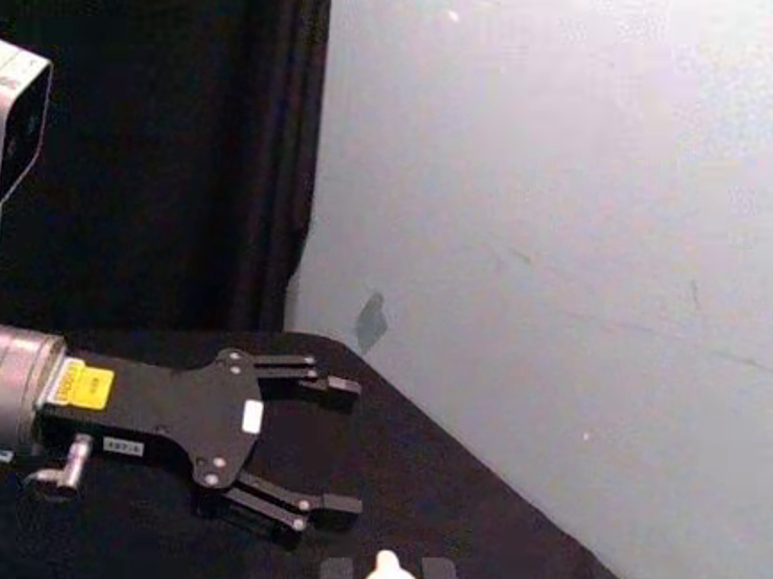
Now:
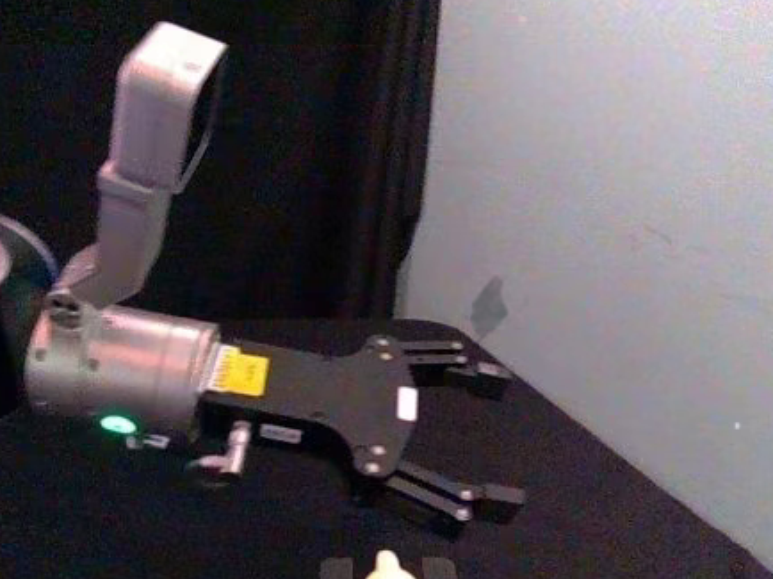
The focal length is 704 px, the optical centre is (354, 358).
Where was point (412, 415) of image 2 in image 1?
[256, 428]
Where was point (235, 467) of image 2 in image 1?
[73, 481]
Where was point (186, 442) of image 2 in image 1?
[29, 456]
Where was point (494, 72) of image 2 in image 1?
[376, 93]
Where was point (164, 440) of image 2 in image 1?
[9, 454]
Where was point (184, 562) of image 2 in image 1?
[34, 578]
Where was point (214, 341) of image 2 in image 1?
[58, 353]
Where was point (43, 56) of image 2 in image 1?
out of view
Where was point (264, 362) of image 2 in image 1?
[108, 375]
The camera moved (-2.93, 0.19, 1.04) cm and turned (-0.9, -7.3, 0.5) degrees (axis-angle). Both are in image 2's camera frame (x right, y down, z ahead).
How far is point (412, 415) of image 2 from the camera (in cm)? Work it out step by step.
Match in image 1: (256, 428)
Lens distortion: small
Without the rotation = (256, 428) rotated by (0.9, 7.3, -0.5) degrees = (347, 417)
Parallax in x = 347 − 412 = -65 px
Pixels from centre = 347 − 354 = -7 px
Depth = (focal length × move right − pixels from centre × move ahead) ÷ parallax = (704 × (-2.93) − (-7) × 1.04) ÷ (-65) = (-2062.72 − (-7.28)) ÷ (-65) = -2055.44 ÷ (-65) = 31.6 cm
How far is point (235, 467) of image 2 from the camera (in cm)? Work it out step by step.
Match in image 1: (73, 481)
Lens distortion: small
Without the rotation = (73, 481) rotated by (0.9, 7.3, -0.5) degrees = (174, 467)
Parallax in x = 174 − 235 = -61 px
Pixels from centre = 174 − 354 = -180 px
Depth = (focal length × move right − pixels from centre × move ahead) ÷ parallax = (704 × (-2.93) − (-180) × 1.04) ÷ (-61) = (-2062.72 − (-187.2)) ÷ (-61) = -1875.52 ÷ (-61) = 30.7 cm
